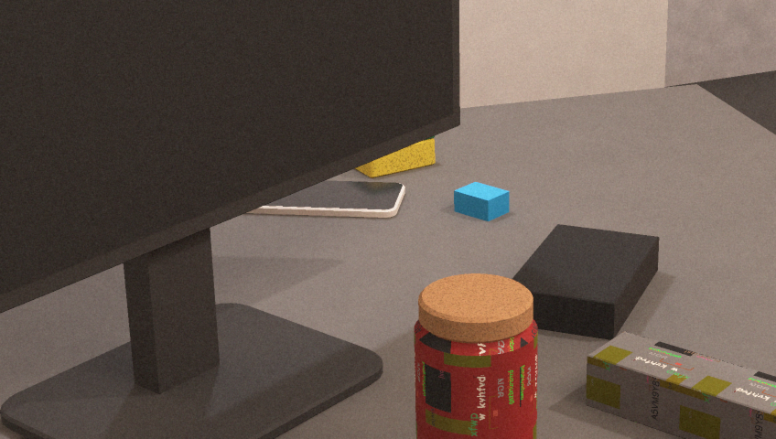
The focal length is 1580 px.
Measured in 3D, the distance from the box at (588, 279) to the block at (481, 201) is 20.8 cm.
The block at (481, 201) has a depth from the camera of 134.0 cm.
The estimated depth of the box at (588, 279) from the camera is 115.2 cm.
